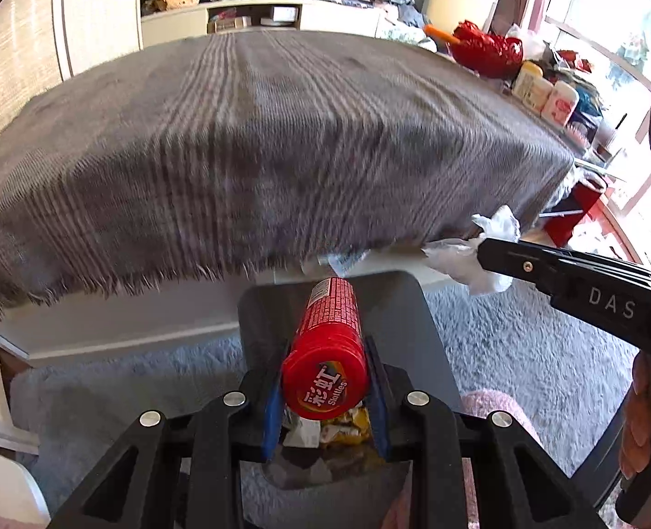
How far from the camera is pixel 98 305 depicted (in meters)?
0.299

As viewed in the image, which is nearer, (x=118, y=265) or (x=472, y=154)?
(x=118, y=265)

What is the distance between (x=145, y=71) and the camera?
254 millimetres

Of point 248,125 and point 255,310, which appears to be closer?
point 248,125

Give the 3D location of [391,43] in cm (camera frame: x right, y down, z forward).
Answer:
(15.1, -51.8, 49.8)

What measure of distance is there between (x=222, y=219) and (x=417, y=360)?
8.48 inches

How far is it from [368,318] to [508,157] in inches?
9.49

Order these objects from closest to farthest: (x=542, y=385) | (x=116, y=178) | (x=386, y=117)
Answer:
(x=116, y=178), (x=386, y=117), (x=542, y=385)

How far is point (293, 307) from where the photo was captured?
265mm

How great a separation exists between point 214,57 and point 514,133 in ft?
1.272

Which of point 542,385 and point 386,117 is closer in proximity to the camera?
point 386,117

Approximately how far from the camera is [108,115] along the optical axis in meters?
0.174

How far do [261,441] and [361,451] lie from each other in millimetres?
359

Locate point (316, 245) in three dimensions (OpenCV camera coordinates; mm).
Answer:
(-9, -20, 287)

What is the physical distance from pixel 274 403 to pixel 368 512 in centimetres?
42.7

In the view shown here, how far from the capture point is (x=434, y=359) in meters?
0.249

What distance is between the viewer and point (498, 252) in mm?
131

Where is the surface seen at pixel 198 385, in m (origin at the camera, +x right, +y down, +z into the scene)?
(-0.212, 0.199, 0.405)

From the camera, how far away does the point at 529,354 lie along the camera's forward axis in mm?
514

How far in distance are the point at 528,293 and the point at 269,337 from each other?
0.706 metres

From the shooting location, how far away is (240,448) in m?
0.060

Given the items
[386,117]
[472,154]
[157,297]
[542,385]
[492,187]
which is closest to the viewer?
[386,117]

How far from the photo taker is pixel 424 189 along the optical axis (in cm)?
26.4
